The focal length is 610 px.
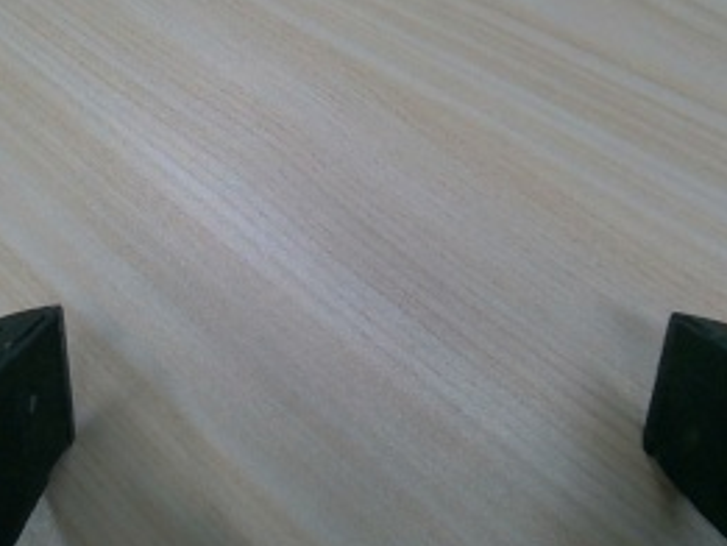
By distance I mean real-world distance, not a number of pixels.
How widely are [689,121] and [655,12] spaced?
0.111ft

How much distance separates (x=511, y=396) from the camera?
4.06 inches

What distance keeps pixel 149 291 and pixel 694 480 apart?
8.7cm

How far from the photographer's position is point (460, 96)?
0.135 m

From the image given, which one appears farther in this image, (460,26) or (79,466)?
(460,26)

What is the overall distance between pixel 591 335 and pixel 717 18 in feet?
0.307

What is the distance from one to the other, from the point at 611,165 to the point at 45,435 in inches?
4.50

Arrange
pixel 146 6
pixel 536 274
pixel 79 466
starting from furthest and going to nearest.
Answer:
pixel 146 6 > pixel 536 274 > pixel 79 466

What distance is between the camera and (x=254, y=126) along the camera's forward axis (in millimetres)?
126

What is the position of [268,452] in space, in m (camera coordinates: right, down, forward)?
(-0.015, 0.029, 0.095)

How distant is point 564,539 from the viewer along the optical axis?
3.67 inches

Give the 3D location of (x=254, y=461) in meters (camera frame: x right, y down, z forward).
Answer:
(-0.017, 0.030, 0.094)

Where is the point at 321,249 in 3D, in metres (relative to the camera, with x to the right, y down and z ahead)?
(-0.008, -0.004, 0.113)

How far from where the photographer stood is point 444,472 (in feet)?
0.315

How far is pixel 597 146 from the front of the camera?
0.131m

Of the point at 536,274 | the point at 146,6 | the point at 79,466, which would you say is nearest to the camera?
the point at 79,466

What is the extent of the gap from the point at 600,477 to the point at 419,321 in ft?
0.122

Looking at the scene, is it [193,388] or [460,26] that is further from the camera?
[460,26]

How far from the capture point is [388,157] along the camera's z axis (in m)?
0.125

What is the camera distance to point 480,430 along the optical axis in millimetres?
100

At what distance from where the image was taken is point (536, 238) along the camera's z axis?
0.390 feet

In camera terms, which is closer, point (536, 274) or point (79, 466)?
point (79, 466)
